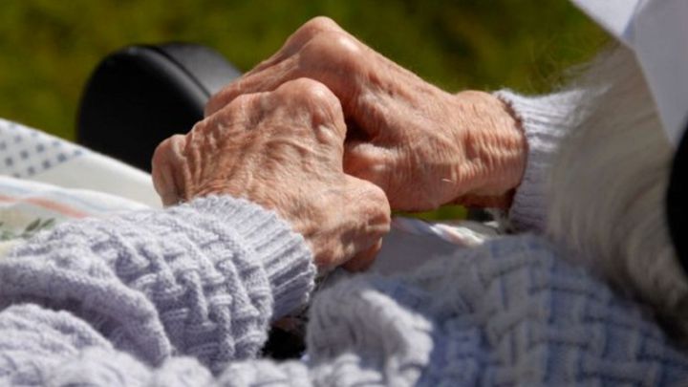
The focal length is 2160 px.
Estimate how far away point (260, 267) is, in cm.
94.3
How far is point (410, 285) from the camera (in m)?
0.872
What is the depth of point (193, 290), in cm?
92.2
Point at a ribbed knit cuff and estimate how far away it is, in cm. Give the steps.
Location: (540, 150)
Opposite edges: (527, 229), (546, 96)
Size in pixels = sqrt((546 - 527)**2 + (229 - 96)**2) = 134 px
Real size ~ 7.0 cm
Distance from the camera = focal length * real size / size in pixels = 2160 * 7.0 / 134 = 112.8 cm
